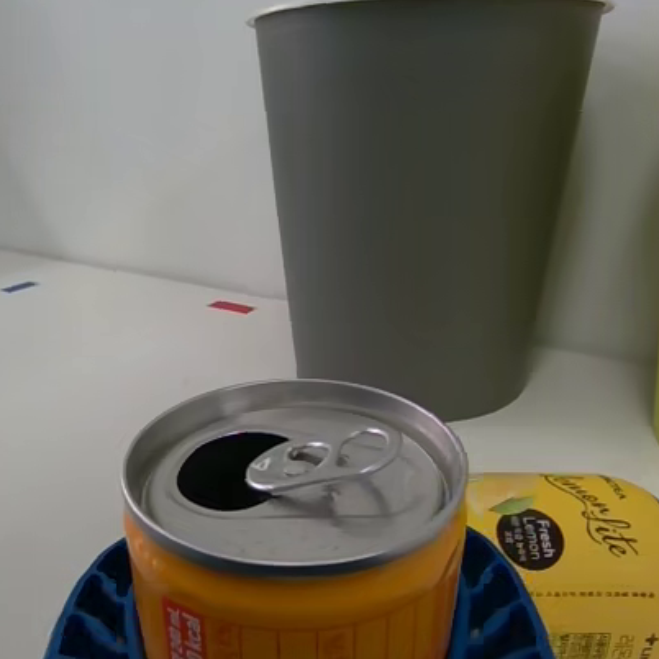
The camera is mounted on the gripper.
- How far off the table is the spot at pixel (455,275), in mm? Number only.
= 93
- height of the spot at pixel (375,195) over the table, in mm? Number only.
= 138
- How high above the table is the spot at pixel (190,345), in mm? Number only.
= 0
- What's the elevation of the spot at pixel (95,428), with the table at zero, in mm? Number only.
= 0
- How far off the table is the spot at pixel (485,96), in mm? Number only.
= 187
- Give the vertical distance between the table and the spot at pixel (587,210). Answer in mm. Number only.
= 107
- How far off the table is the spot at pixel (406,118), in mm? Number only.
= 177
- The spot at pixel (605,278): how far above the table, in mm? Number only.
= 59
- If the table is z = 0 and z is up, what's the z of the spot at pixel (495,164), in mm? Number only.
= 153
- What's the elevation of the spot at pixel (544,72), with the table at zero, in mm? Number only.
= 198
